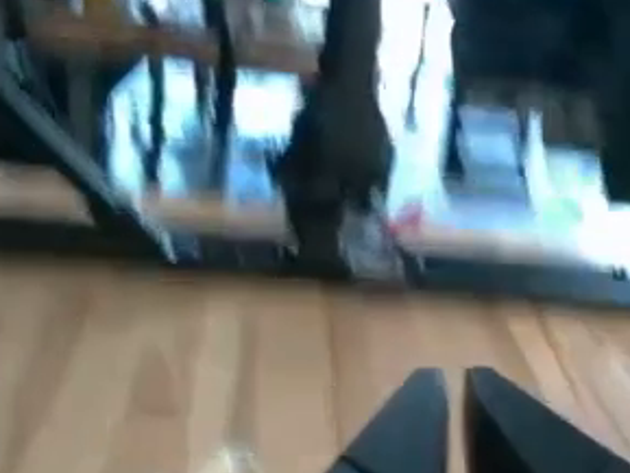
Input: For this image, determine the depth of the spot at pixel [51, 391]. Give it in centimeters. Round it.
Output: I'd say 47 cm.
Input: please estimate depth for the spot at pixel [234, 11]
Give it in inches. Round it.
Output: I'd estimate 65 in.
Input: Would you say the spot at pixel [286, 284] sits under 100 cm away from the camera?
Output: yes
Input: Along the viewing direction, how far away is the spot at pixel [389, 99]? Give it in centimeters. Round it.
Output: The spot at pixel [389, 99] sits about 57 cm away.
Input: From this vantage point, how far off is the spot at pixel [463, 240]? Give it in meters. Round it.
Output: 0.73 m, roughly.
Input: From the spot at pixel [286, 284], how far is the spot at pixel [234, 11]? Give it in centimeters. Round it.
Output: That's roughly 115 cm.
